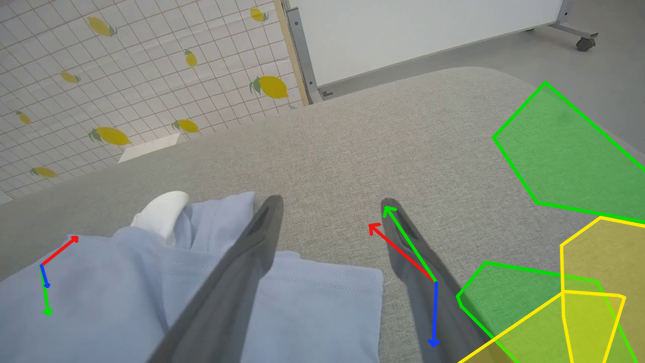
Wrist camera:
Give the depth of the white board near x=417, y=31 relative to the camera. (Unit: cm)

88.9 cm

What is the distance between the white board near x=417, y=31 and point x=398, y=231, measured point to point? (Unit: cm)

103.3 cm

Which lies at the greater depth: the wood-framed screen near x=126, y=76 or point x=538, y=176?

the wood-framed screen near x=126, y=76

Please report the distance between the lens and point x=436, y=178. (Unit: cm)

23.6 cm

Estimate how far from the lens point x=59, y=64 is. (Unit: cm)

61.6 cm

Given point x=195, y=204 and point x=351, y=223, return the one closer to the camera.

point x=351, y=223

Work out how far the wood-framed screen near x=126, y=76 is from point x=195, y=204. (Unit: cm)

67.2 cm

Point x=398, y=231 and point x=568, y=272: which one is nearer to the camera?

point x=398, y=231

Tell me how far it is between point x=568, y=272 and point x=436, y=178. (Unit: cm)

11.5 cm

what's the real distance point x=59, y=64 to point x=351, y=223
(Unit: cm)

90.0 cm

